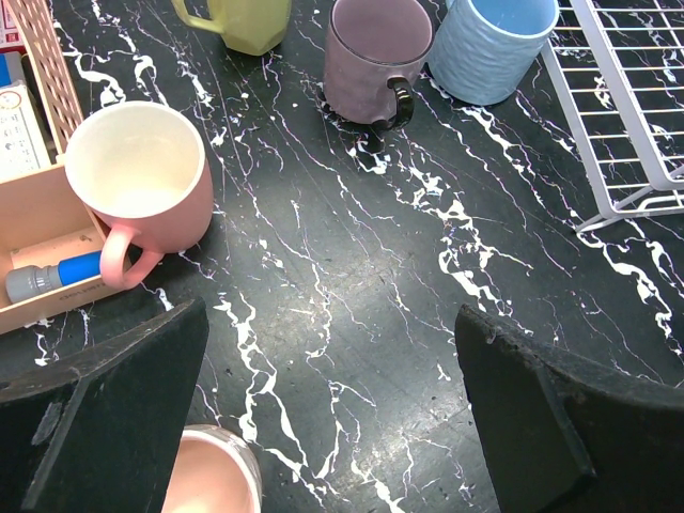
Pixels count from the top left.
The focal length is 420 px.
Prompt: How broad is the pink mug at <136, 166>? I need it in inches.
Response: 2.8 inches.

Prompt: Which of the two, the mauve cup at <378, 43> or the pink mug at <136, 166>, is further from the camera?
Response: The mauve cup.

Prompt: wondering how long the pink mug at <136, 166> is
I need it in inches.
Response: 4.2 inches.

